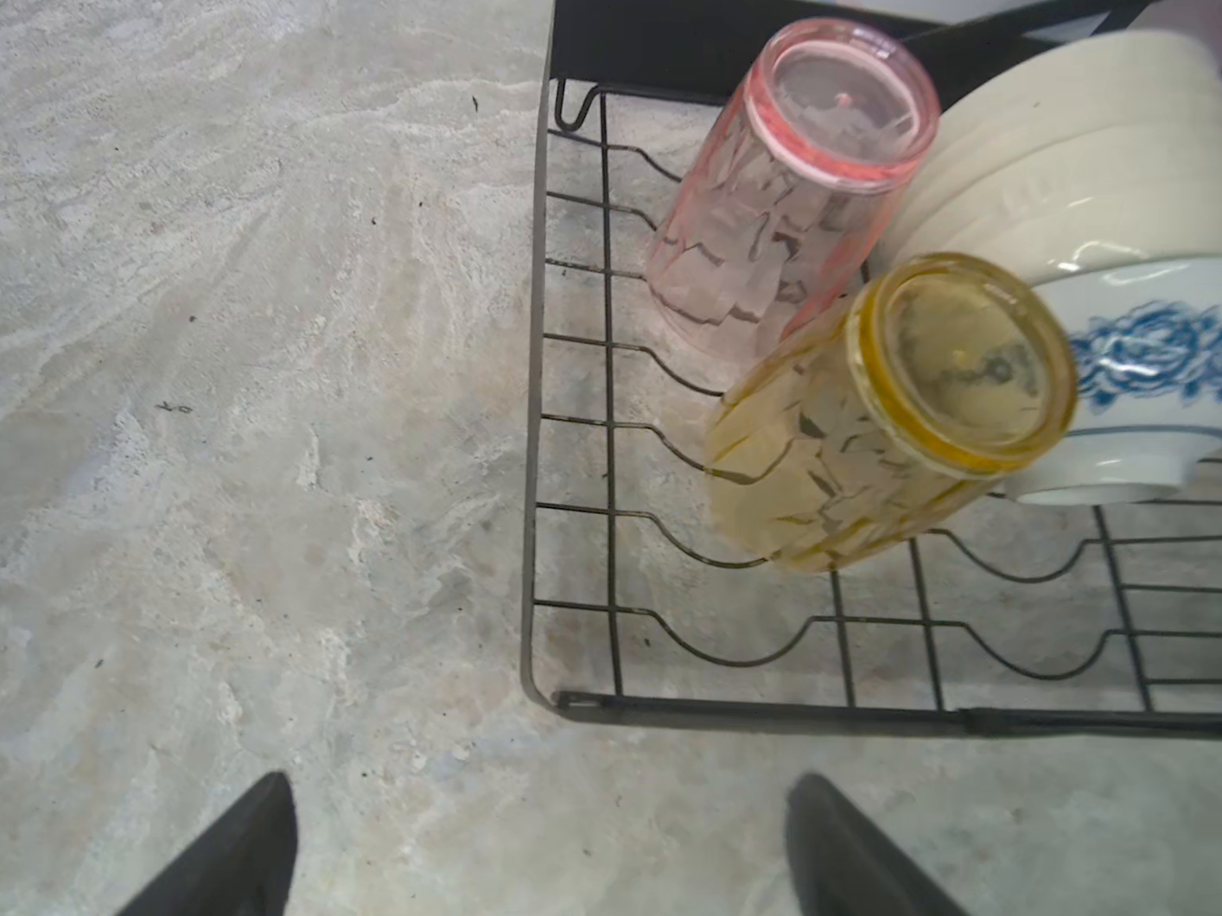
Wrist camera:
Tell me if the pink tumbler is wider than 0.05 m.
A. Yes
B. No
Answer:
A
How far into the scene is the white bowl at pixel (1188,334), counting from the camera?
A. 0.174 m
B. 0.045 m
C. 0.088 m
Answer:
A
